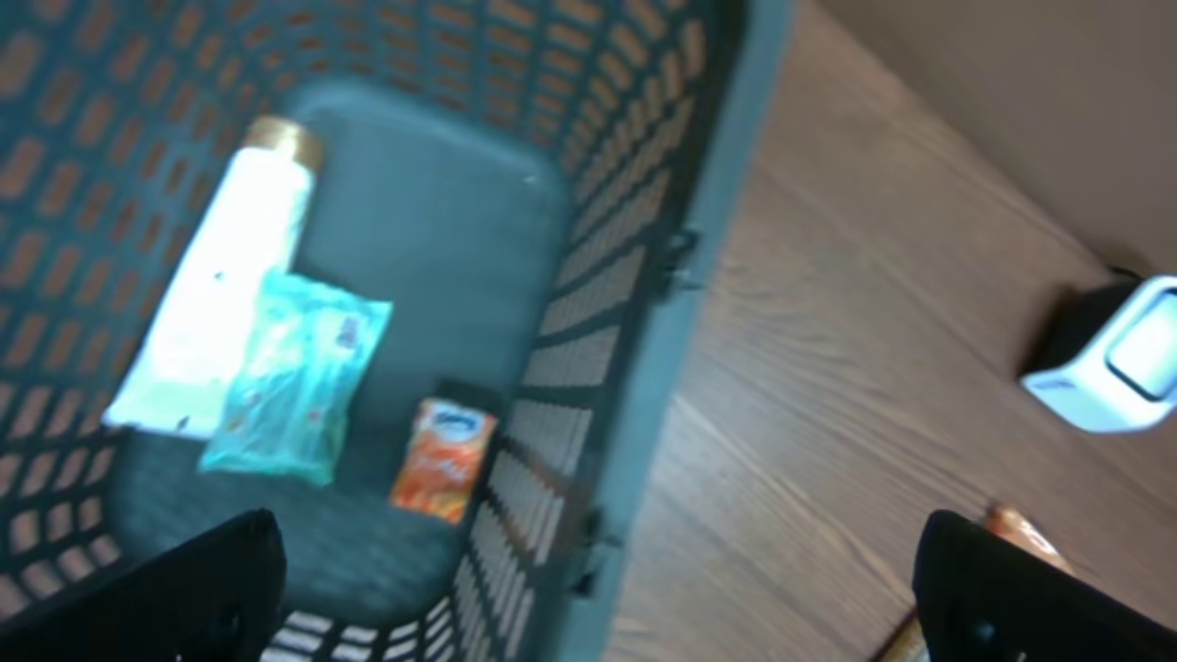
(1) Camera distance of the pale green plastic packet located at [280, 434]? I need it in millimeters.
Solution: About 376mm.
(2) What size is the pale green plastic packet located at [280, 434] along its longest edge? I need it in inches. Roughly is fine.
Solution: About 5in.
